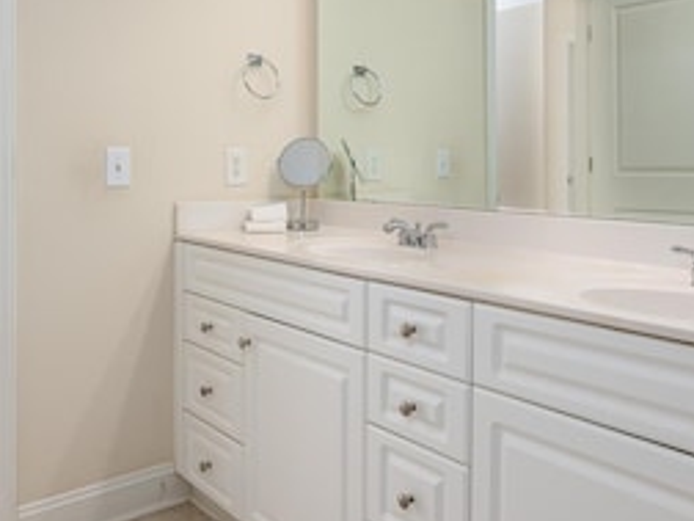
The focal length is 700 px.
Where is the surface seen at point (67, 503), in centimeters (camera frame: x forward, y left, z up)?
(215, 81, -68)

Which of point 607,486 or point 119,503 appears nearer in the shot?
point 607,486

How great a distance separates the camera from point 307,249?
1900 mm

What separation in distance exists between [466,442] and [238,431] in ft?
2.75

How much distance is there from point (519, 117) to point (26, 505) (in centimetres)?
177

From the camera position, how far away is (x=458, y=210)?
212 cm

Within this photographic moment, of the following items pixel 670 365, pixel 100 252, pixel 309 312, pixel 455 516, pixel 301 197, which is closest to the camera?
pixel 670 365

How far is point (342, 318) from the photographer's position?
5.27 ft

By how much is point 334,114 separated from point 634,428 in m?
1.68

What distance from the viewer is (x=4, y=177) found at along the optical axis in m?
1.91

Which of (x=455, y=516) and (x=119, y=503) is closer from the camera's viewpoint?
(x=455, y=516)

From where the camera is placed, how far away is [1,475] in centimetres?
203

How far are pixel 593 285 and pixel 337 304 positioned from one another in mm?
551

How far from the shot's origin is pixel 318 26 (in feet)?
8.18

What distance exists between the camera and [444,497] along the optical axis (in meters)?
1.41

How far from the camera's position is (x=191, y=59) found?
87.4 inches

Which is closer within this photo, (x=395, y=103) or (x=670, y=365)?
(x=670, y=365)

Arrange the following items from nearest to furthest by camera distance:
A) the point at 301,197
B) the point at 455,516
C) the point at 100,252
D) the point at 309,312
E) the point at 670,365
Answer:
the point at 670,365
the point at 455,516
the point at 309,312
the point at 100,252
the point at 301,197

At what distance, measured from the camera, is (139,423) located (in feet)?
7.46

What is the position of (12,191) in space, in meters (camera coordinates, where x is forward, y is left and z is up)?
(1.93, 0.92, 0.20)

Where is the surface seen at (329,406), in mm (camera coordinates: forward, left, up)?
(1659, 40, -320)

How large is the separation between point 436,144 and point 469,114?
16 centimetres

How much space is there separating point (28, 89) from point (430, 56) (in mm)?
1219
